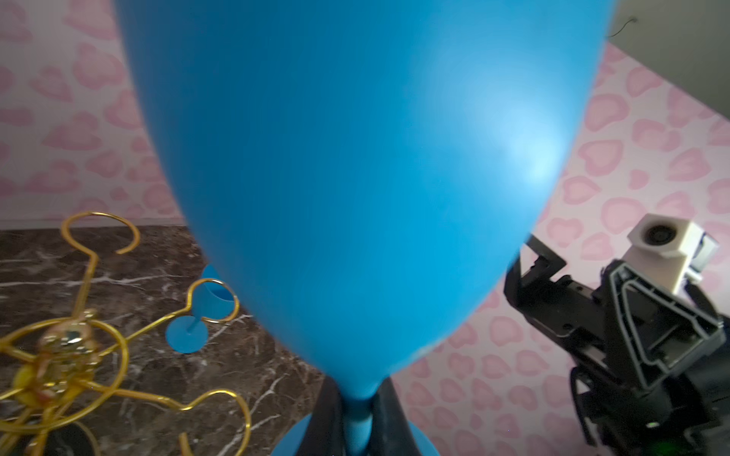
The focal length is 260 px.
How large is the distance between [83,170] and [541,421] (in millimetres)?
1078

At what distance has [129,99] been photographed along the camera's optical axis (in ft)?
1.49

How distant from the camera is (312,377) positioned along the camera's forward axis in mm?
645

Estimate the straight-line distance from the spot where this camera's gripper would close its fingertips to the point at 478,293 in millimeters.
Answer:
54

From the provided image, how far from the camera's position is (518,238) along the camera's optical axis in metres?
0.07

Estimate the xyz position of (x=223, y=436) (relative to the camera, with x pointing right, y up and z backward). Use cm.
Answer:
(-22.8, -34.0, -44.4)

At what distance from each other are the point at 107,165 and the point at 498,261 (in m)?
0.69

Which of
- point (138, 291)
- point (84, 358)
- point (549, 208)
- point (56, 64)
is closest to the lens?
point (84, 358)

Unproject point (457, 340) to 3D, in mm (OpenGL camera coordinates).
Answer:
(265, -272, -659)

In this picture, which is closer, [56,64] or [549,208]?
[56,64]

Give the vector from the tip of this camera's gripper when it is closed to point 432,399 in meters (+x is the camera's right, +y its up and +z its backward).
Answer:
(0.210, -0.383, -0.595)

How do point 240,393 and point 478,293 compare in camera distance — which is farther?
point 240,393

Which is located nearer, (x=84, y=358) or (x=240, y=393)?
(x=84, y=358)

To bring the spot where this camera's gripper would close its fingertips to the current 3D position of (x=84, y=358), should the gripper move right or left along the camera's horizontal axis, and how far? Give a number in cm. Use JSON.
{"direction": "left", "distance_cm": 17.2}

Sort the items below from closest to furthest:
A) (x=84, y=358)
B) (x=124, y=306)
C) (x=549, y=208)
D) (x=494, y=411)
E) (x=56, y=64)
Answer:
(x=84, y=358)
(x=56, y=64)
(x=124, y=306)
(x=549, y=208)
(x=494, y=411)

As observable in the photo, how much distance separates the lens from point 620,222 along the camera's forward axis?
521 mm

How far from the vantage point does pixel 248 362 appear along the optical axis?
0.56 metres

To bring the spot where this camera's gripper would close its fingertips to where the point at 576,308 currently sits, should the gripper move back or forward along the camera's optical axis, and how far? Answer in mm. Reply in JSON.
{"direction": "forward", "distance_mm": 151}

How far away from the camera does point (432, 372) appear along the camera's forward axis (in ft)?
2.26

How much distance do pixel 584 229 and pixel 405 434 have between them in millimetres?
683

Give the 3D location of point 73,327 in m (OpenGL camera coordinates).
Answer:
(-0.167, -0.055, -0.151)

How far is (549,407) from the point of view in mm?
579

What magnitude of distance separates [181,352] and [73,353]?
39.8 centimetres

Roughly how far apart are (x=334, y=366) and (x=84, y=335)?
18.0 centimetres

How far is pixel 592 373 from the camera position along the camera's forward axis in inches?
9.17

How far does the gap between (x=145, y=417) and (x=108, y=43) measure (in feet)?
1.77

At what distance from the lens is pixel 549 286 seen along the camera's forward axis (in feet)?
0.90
